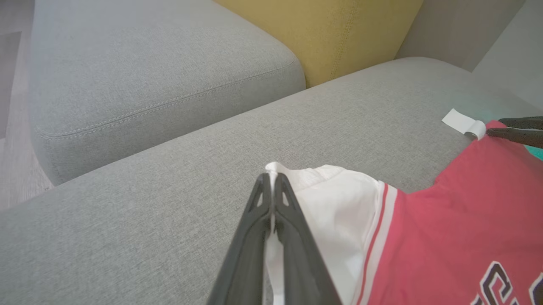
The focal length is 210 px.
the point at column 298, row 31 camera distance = 20in
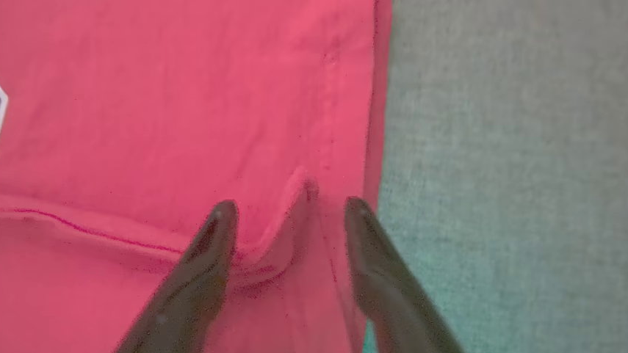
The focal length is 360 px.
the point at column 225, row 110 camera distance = 5in
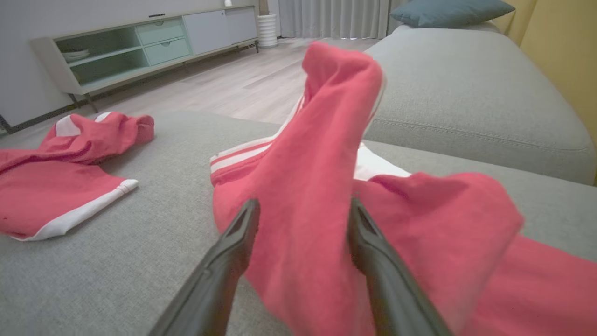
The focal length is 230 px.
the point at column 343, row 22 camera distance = 122in
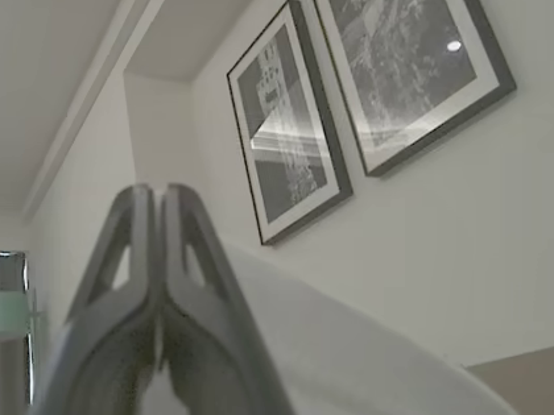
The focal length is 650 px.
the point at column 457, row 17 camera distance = 53in
